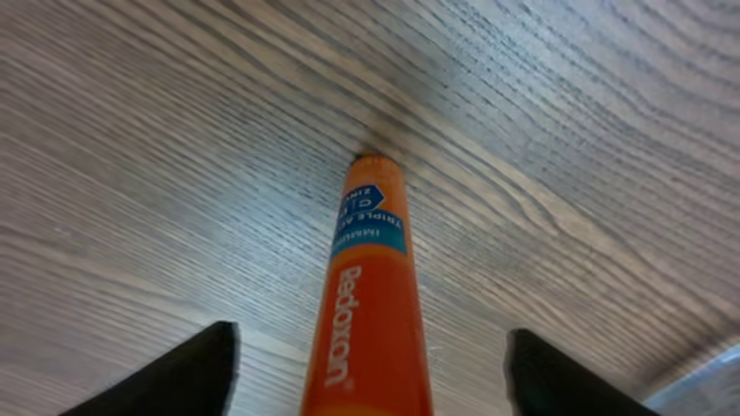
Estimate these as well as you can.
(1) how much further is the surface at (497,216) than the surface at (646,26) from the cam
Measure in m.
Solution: I'd say 0.04m.
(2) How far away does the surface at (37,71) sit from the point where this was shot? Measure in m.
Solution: I'd estimate 0.15m.
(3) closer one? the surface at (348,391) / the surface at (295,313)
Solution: The surface at (348,391), it seems.
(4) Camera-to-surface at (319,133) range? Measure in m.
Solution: Close to 0.16m.
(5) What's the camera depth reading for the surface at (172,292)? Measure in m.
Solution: That's 0.21m.
